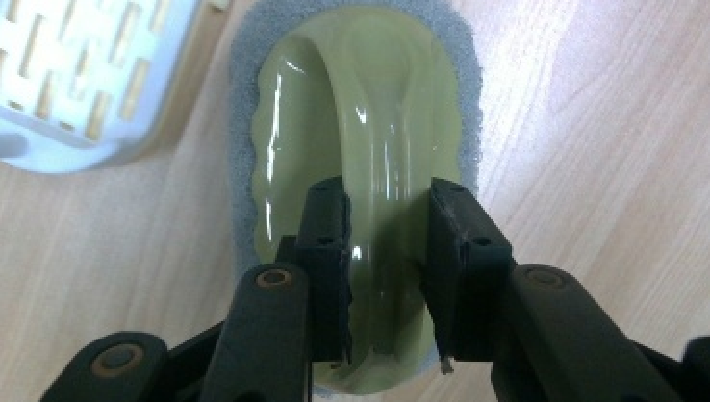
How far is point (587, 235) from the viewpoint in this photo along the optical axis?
17.3 centimetres

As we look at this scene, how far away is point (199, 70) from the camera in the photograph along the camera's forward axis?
0.154 m

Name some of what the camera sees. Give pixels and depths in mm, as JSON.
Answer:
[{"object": "green handle", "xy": [376, 75], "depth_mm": 98}, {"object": "white slotted dish", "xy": [62, 64], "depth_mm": 139}]

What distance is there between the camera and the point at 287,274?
0.244 ft

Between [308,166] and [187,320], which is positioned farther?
[187,320]

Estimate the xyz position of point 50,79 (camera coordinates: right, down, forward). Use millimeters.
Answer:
(-105, -42, 142)

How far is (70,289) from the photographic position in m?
0.166

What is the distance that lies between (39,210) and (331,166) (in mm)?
127

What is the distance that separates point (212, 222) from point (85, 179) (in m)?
0.051

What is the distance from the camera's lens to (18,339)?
0.554ft

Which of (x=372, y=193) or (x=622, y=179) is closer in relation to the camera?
(x=372, y=193)

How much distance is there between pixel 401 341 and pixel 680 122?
0.149 meters

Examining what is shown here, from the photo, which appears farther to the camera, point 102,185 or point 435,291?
point 102,185

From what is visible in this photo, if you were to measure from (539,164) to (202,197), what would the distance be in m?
0.134

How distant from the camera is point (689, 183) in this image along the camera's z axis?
171 mm

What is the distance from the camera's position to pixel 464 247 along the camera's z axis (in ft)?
0.255

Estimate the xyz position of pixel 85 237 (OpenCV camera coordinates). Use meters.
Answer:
(-0.107, 0.015, 0.163)

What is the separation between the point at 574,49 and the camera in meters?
0.160
